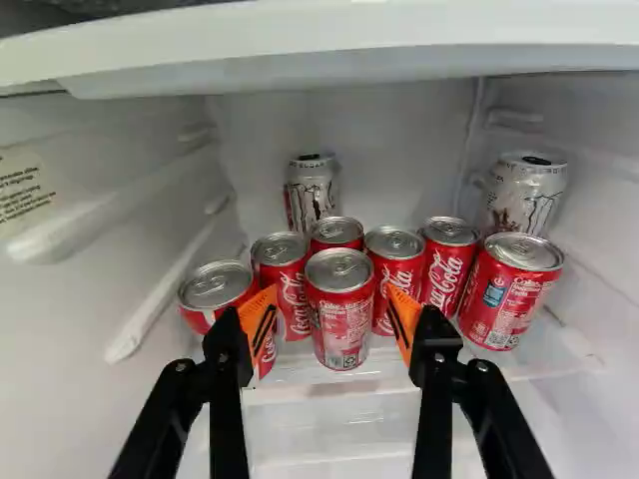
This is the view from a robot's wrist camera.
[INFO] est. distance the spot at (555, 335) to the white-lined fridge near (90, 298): 397 mm.
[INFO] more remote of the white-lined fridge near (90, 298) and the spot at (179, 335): The spot at (179, 335).
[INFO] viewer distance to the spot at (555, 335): 239 mm.
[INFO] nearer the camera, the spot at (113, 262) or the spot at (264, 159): The spot at (113, 262).
